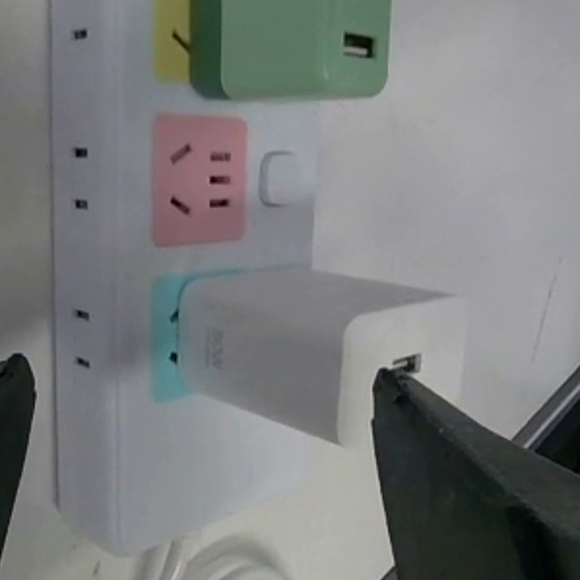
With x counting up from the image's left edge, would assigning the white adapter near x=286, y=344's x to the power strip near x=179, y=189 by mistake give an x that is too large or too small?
too large

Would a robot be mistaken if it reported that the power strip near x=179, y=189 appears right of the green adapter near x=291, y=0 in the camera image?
yes

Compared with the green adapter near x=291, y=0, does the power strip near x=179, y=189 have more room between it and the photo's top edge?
yes

